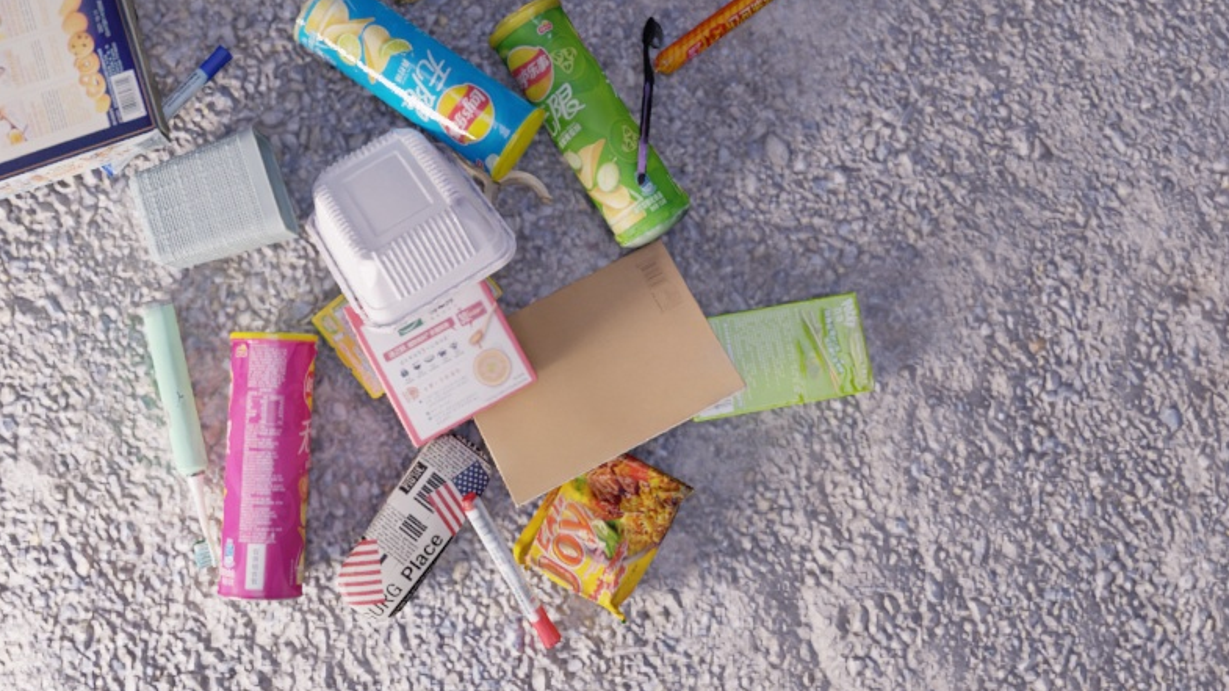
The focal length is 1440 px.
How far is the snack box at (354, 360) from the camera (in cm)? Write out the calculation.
Edges: (363, 390), (493, 280)
Physical span parallel to the image plane ~ 14.3 cm
Span in the image = sqrt((493 - 363)**2 + (390 - 280)**2) = 170 px
Depth = focal length * physical span / span in the image = 1440 * 14.3 / 170 = 121.1 cm
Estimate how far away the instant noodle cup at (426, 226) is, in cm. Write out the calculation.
Edges: (328, 268), (474, 183)
Physical span parallel to the image plane ~ 13.5 cm
Span in the image = sqrt((474 - 328)**2 + (268 - 183)**2) = 169 px
Depth = focal length * physical span / span in the image = 1440 * 13.5 / 169 = 115.0 cm
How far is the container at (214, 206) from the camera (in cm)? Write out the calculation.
Edges: (143, 236), (283, 182)
Physical span parallel to the image plane ~ 12.4 cm
Span in the image = sqrt((283 - 143)**2 + (236 - 182)**2) = 150 px
Depth = focal length * physical span / span in the image = 1440 * 12.4 / 150 = 119.0 cm
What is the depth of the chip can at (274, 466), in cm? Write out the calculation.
Edges: (274, 332), (260, 599)
Physical span parallel to the image plane ~ 21.7 cm
Span in the image = sqrt((274 - 260)**2 + (599 - 332)**2) = 267 px
Depth = focal length * physical span / span in the image = 1440 * 21.7 / 267 = 117.0 cm
